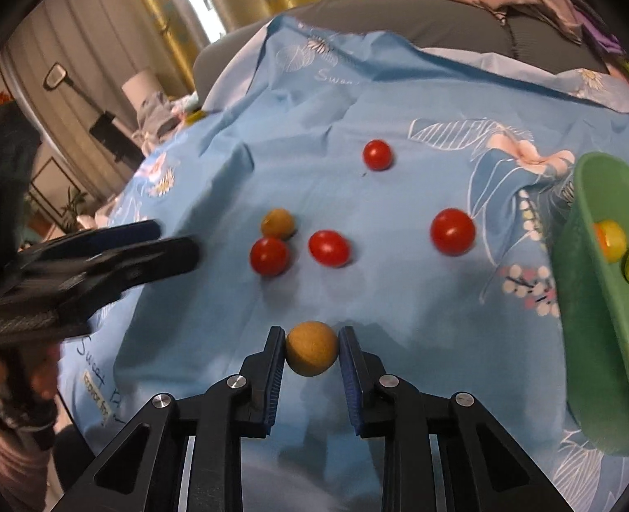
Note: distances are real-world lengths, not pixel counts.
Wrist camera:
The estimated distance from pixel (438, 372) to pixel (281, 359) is 82 mm.
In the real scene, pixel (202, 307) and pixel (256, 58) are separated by 529 mm, point to point.
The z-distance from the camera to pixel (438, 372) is 113 mm.
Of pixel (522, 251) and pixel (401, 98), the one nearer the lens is pixel (522, 251).
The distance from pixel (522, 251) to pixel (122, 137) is 1492 mm.
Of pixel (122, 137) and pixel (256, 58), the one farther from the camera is pixel (122, 137).
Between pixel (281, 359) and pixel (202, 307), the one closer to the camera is pixel (281, 359).
